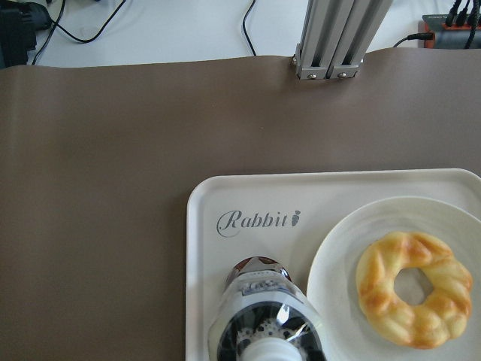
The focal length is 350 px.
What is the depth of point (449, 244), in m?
0.34
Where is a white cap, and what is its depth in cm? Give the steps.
Location: (259, 350)
Opposite edges: (245, 348), (297, 348)
Size in the image = 297 − 245 = 52 px
Physical size ≈ 2.7 cm
Depth = focal length × physical size ÷ size in the image = 350 × 2.7 ÷ 52 = 18.2 cm
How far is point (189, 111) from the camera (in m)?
0.39
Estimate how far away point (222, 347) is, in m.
0.20
